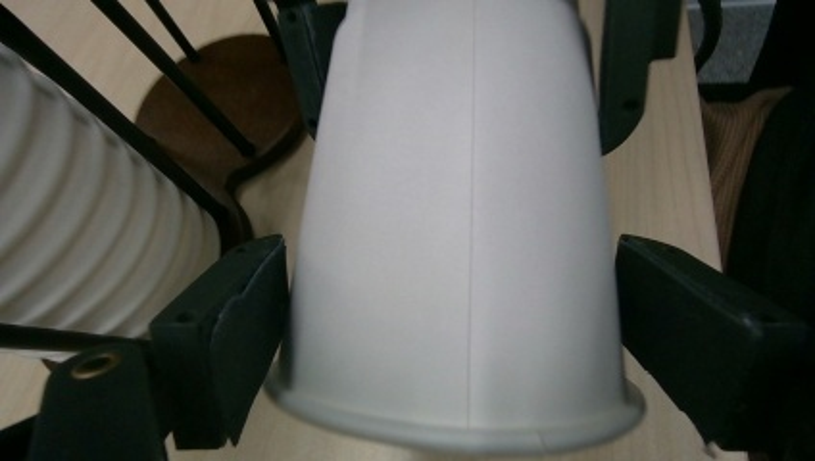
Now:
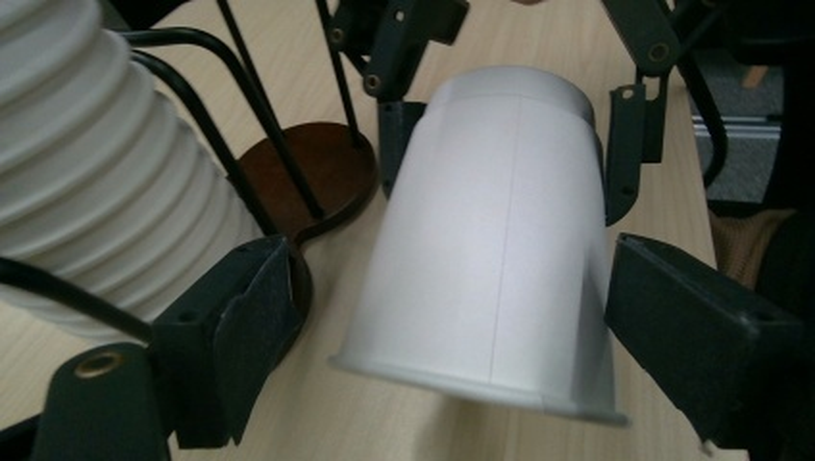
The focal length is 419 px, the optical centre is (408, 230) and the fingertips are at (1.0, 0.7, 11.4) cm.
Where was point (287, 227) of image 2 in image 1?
[213, 171]
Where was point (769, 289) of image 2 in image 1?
[760, 178]
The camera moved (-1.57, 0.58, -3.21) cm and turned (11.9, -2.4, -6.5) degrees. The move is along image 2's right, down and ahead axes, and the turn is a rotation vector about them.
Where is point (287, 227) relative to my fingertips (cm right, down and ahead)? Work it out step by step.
In image 1: (213, 171)
Lens distortion: small
Without the rotation = (213, 171) rotated by (-11.9, 2.4, 6.5) degrees = (239, 238)
Parallax in x = 239 - 287 = -48 px
Pixels from centre = 239 - 408 = -169 px
Depth = (focal length * move right - pixels from centre * move ahead) / parallax = (419 * (-1.57) - (-169) * (-3.21)) / (-48) = (-657.83 - 542.49) / (-48) = -1200.32 / (-48) = 25.0 cm
Right of the camera = (x - centre x) * depth / focal length = (287 - 408) * 25.0 / 419 = -7.2 cm
Down from the camera = (y - centre y) * depth / focal length = (227 - 230) * 25.0 / 419 = -0.2 cm
Offset = (right, down, depth) - fingertips = (-7.2, -0.2, 25.0) - (1.0, 0.7, 11.4) = (-8.2, -0.9, 13.6) cm
Between the fingers? no
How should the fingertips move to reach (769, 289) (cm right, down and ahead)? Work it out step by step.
In image 1: (760, 178)
Lens distortion: small
Without the rotation = (760, 178) rotated by (-11.9, 2.4, 6.5) degrees = (792, 308)
Parallax in x = 792 - 769 = 23 px
Pixels from centre = 792 - 408 = 384 px
Depth = (focal length * move right - pixels from centre * move ahead) / parallax = (419 * (-1.57) - 384 * (-3.21)) / 23 = (-657.83 - (-1232.64)) / 23 = 574.81 / 23 = 25.0 cm
Right of the camera ≈ 21.9 cm
Down from the camera ≈ 3.5 cm
Offset = (right, down, depth) - fingertips = (21.9, 3.5, 25.0) - (1.0, 0.7, 11.4) = (20.9, 2.8, 13.6) cm
Between the fingers? no
